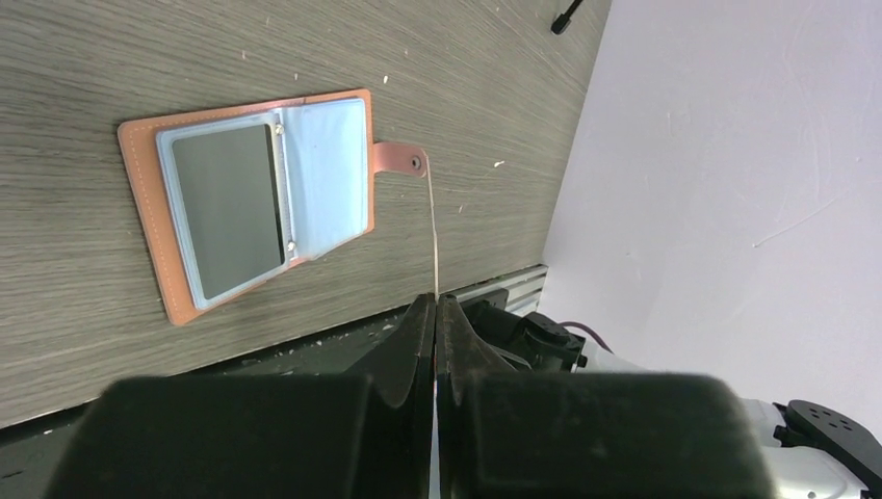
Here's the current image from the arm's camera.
[request] Scanning the photo from its right edge to its left, does the centre come before or after the dark card at (228, 208)?
[A] after
[B] before
[reply] [B] before
[request] To place a caption next to the dark card at (228, 208) inside the gap between the dark card at (228, 208) and the gripper, should it sit to the left or right of the dark card at (228, 208)?
[A] right
[B] left
[reply] [A] right
